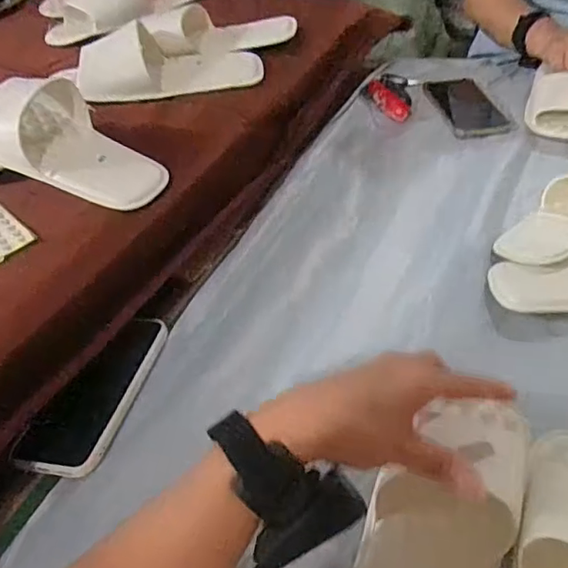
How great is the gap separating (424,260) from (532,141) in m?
0.269

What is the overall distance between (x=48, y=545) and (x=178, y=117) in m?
0.450

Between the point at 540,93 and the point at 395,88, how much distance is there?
0.205 meters

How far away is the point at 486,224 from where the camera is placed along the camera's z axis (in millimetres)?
629

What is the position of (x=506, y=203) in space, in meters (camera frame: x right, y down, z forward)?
(0.255, -0.092, 0.650)

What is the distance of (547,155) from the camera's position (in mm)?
702

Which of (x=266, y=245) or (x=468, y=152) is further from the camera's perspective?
(x=468, y=152)

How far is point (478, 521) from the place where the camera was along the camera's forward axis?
0.390 metres

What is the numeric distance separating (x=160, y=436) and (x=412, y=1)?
2.054m

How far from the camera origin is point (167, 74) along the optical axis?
2.295ft

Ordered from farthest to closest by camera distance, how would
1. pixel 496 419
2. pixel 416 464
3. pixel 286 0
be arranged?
pixel 286 0
pixel 496 419
pixel 416 464

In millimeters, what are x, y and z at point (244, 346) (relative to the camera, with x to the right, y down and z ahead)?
(-38, 60, 542)

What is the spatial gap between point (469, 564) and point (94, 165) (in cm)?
45.8

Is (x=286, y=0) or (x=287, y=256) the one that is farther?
(x=286, y=0)

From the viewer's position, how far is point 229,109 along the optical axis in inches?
26.14

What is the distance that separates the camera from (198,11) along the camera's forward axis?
0.805 m

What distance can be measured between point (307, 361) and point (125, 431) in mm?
171

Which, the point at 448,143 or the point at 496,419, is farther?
the point at 448,143

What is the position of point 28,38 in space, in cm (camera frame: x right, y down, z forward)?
(-40.2, -38.6, 89.2)

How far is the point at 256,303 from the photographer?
1.893 ft

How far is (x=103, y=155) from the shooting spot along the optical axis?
0.551 m

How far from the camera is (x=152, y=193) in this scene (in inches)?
21.37

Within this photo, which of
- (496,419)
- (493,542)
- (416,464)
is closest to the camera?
(416,464)
